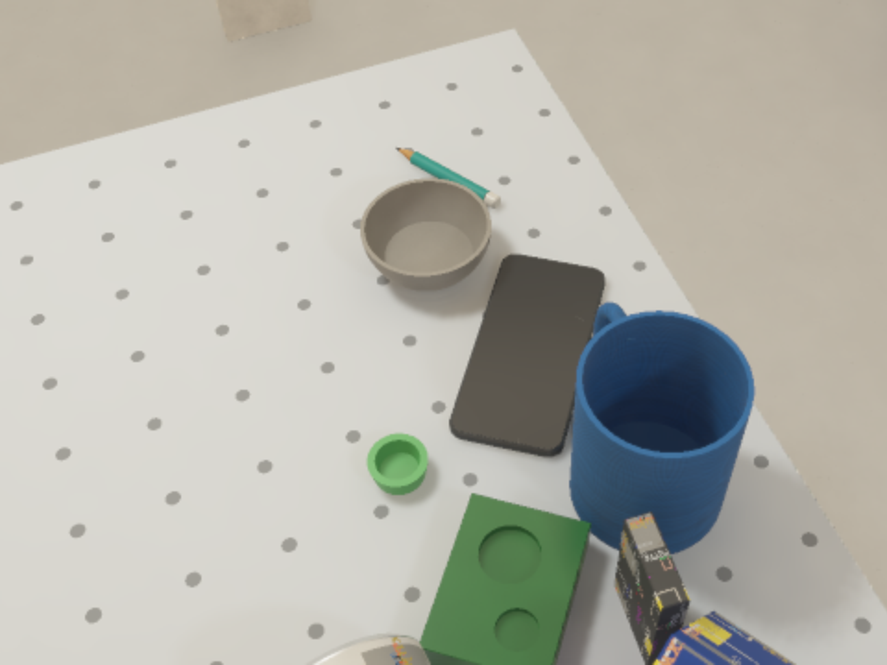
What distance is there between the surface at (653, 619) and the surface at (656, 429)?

15 centimeters.

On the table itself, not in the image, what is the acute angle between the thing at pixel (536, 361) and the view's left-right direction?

74°.

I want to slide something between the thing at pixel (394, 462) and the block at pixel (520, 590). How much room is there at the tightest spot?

3 centimeters.

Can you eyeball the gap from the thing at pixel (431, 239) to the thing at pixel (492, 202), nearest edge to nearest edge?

3 centimeters.

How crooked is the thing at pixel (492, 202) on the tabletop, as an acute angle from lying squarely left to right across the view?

39°.

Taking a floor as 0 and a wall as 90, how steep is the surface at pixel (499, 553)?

0°.

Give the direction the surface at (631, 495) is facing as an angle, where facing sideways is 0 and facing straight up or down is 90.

0°.

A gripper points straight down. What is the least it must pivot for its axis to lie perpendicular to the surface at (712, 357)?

90°.

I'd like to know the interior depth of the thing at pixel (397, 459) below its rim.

1 centimeter.

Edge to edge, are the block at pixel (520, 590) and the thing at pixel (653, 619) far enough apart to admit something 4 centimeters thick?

No.

